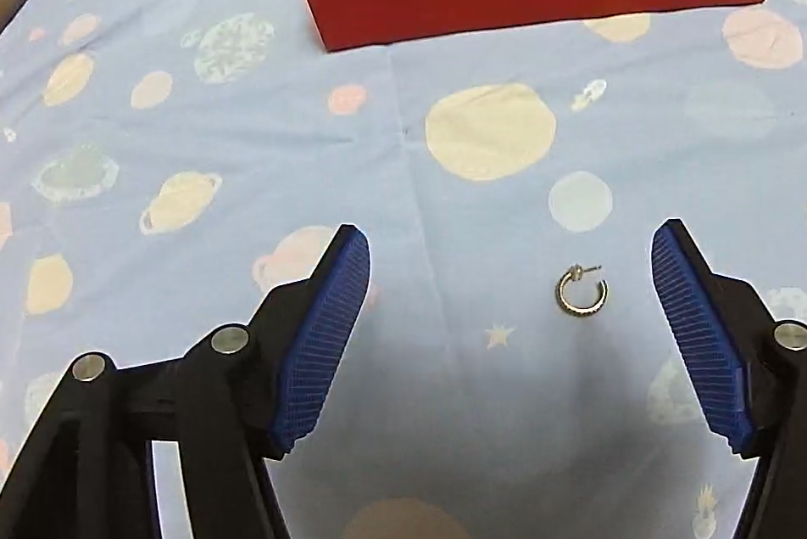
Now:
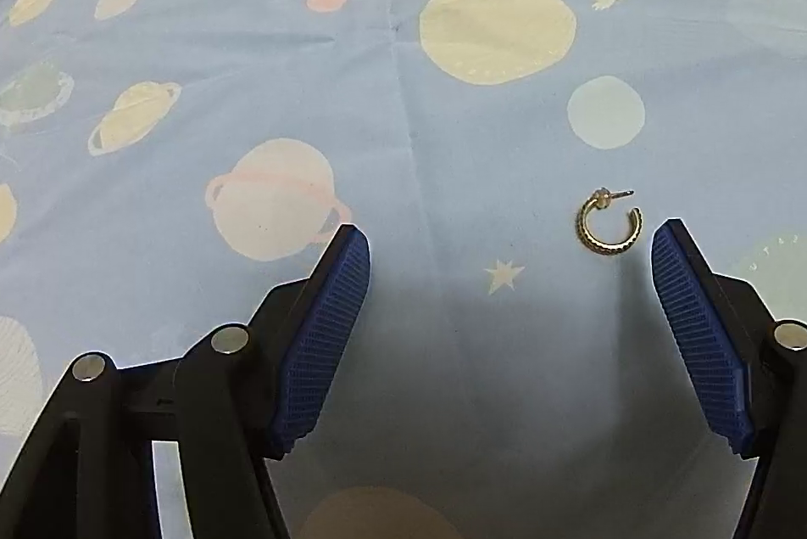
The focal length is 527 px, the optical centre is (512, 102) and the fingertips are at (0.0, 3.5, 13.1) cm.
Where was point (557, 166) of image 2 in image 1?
[540, 247]
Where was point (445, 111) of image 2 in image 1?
[449, 203]
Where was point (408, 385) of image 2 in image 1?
[426, 420]
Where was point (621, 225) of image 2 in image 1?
[591, 293]
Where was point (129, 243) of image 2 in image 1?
[186, 311]
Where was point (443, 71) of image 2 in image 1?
[446, 169]
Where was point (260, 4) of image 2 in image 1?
[286, 104]
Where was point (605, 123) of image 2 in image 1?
[579, 210]
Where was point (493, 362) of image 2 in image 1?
[491, 402]
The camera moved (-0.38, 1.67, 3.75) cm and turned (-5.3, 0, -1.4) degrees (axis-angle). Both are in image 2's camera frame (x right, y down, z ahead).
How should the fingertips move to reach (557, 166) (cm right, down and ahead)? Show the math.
In image 1: (540, 247)
Lens distortion: too large to triangulate
Estimated depth ≈ 15.1 cm
Right of the camera = (x - centre x) * depth / focal length = (557 - 512) * 15.1 / 527 = 1.3 cm
Down from the camera = (y - centre y) * depth / focal length = (166 - 102) * 15.1 / 527 = 1.8 cm
Offset = (right, down, depth) - fingertips = (1.3, 1.8, 15.1) - (0.0, 3.5, 13.1) = (1.3, -1.7, 2.0) cm
Between the fingers? no
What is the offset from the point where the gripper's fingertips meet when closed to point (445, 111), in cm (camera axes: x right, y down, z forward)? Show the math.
In image 1: (449, 203)
Lens distortion: small
Without the rotation = (449, 203) rotated by (5.3, 0, 1.4) degrees = (448, 152)
Parallax in y = 152 - 111 = 41 px
Pixels from centre = 152 - 102 = 50 px
Depth = (focal length * move down - pixels from centre * move ahead) / parallax = (527 * 1.67 - 50 * 3.75) / 41 = (880.09 - 187.5) / 41 = 692.59 / 41 = 16.9 cm
Right of the camera = (x - centre x) * depth / focal length = (445 - 512) * 16.9 / 527 = -2.1 cm
Down from the camera = (y - centre y) * depth / focal length = (111 - 102) * 16.9 / 527 = 0.3 cm
Offset = (right, down, depth) - fingertips = (-2.1, 0.3, 16.9) - (0.0, 3.5, 13.1) = (-2.1, -3.2, 3.8) cm
Between the fingers? no
